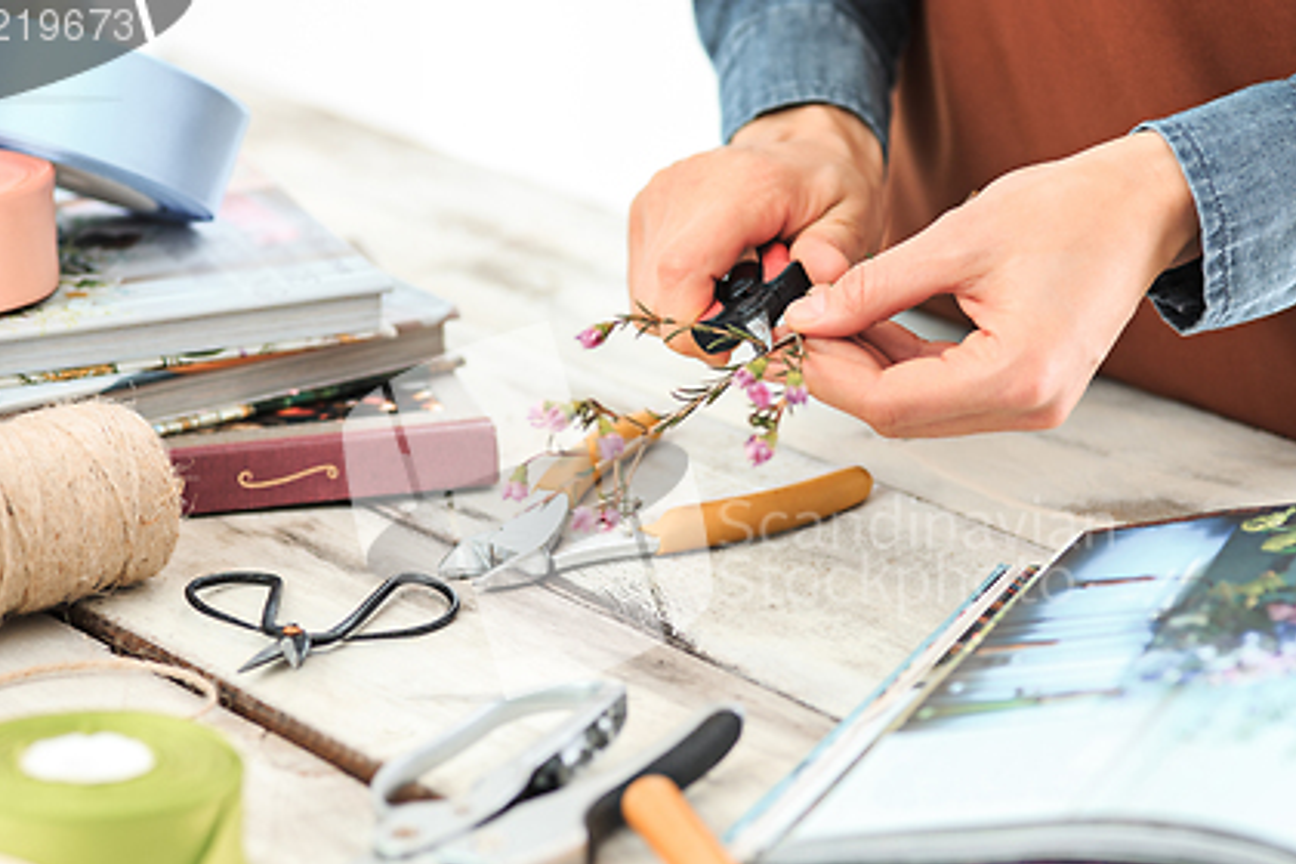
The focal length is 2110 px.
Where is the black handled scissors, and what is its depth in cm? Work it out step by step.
Pixel: (307, 640)
Edges: (195, 609), (455, 615)
Span in the image = √((455 - 195)² + (615 - 609)²) = 260 px
Physical span ≈ 10.1 cm
Depth = focal length · physical span / span in the image = 2110 · 10.1 / 260 = 82.0 cm
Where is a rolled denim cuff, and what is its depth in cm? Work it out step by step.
Pixel: (1260, 205)
Edges: (1229, 325), (1291, 81)
Span in the image = √((1291 - 1229)² + (325 - 81)²) = 252 px
Physical span ≈ 10.9 cm
Depth = focal length · physical span / span in the image = 2110 · 10.9 / 252 = 91.3 cm
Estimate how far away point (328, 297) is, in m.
0.978
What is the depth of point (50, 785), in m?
0.670
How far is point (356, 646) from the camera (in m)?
0.839
